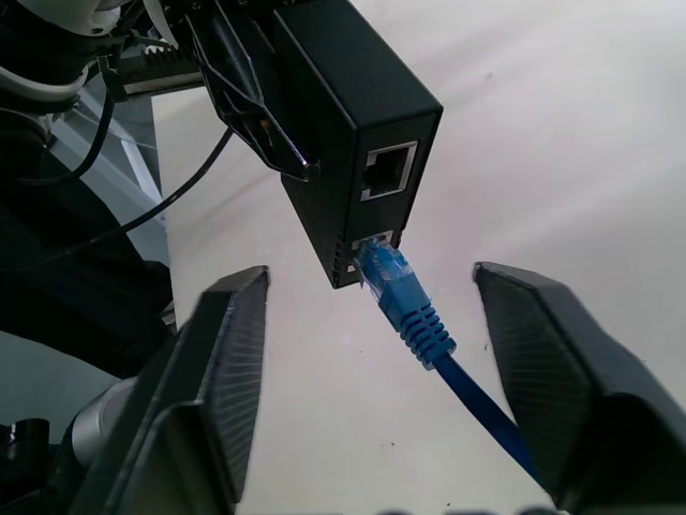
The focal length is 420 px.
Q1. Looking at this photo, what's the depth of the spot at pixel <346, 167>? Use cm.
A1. 8.7 centimetres

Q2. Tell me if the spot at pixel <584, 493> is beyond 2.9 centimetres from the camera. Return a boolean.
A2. true

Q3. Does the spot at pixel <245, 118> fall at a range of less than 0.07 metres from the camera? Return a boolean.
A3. false

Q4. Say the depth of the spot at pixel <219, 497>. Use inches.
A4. 2.7 inches

